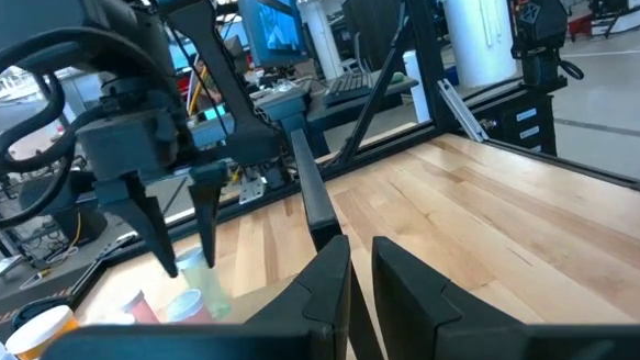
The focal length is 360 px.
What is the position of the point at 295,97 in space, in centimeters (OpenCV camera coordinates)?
(-7.1, -24.6, 106.7)

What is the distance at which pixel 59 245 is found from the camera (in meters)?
3.521

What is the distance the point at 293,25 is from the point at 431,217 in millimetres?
1152

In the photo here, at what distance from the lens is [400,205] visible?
501mm

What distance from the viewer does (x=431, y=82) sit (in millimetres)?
685

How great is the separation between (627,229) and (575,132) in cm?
263.2

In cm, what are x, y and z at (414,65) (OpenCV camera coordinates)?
(19.5, -23.7, 73.5)

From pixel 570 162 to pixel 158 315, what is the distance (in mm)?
561

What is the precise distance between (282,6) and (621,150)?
2.073m

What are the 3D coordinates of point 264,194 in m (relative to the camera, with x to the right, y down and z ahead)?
(-0.108, 0.029, 0.690)

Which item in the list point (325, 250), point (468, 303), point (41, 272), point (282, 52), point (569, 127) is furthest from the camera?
point (41, 272)

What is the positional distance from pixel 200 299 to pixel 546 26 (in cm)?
75.2

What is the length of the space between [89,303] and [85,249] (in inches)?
137.46

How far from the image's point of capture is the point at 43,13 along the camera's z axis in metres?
0.202

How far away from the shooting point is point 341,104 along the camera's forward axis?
1.085 metres

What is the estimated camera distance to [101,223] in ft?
11.927

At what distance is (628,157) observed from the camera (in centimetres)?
192.3

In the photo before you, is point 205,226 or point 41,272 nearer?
point 205,226

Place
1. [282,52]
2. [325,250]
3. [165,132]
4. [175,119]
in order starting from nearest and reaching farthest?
[325,250] < [165,132] < [175,119] < [282,52]

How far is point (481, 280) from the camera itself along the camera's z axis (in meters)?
0.316

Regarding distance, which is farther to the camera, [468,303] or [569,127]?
[569,127]

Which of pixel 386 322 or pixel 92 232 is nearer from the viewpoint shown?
pixel 386 322

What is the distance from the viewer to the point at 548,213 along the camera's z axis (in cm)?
36.9
